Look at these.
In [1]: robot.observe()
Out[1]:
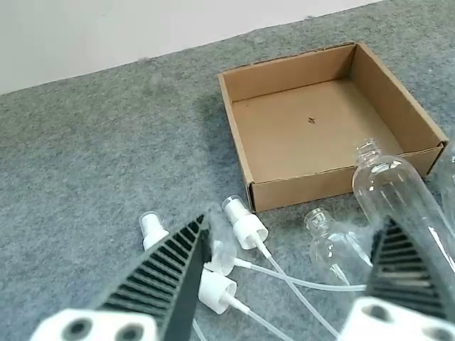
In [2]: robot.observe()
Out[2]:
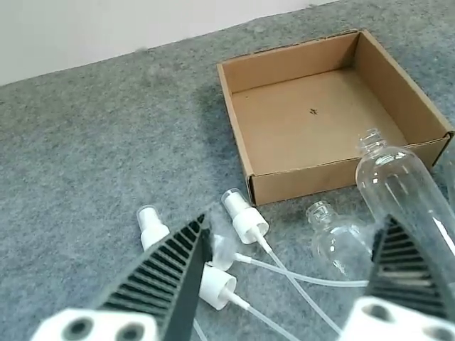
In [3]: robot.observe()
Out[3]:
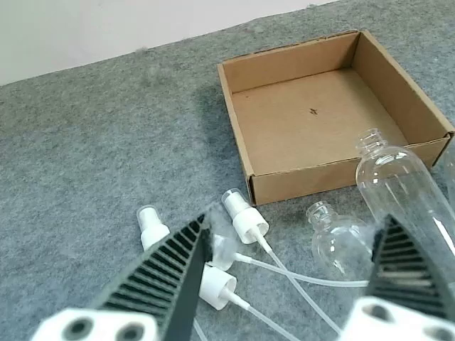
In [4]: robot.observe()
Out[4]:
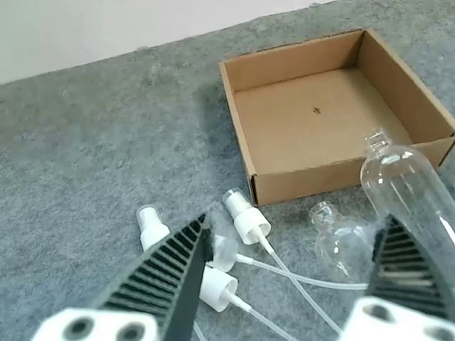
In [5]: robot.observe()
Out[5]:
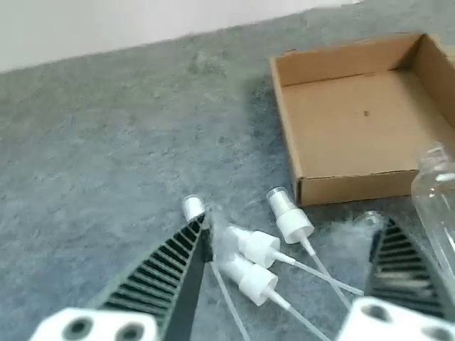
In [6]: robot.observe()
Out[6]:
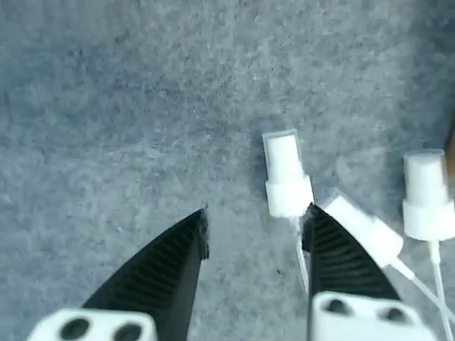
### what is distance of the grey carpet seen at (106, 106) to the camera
16.4 centimeters

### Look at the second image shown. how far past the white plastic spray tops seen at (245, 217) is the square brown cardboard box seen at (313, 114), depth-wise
7.7 centimeters

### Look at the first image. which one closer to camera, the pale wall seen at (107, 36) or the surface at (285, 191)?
the surface at (285, 191)

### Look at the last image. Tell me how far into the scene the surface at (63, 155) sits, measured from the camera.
17.1 centimeters

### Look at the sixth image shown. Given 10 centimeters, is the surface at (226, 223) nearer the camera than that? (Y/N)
N

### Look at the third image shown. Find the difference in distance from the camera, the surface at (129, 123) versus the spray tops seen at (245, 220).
11.2 centimeters

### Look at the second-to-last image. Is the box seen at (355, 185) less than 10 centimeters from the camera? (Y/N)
N

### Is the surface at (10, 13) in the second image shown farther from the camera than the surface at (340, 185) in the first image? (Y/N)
Y

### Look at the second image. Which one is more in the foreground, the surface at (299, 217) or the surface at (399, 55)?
the surface at (299, 217)

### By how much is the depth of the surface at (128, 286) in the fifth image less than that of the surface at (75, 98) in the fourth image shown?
29.1 centimeters

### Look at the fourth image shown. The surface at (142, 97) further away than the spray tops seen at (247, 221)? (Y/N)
Y

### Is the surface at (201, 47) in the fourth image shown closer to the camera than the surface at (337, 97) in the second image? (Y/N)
N

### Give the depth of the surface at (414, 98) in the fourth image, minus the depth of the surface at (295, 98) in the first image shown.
-8.5 centimeters

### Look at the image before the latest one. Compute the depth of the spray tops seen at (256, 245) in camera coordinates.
22.6 centimeters

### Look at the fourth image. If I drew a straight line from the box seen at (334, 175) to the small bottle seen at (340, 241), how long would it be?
4.6 centimeters

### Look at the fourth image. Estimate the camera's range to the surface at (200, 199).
26.6 centimeters

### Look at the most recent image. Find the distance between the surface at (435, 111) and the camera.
15.6 centimeters

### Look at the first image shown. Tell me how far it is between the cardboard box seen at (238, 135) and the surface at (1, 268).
22.3 centimeters

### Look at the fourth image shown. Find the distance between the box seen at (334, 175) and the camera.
23.3 centimeters

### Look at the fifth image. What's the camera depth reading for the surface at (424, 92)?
30.2 centimeters

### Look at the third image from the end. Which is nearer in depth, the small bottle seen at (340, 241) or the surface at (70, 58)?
the small bottle seen at (340, 241)

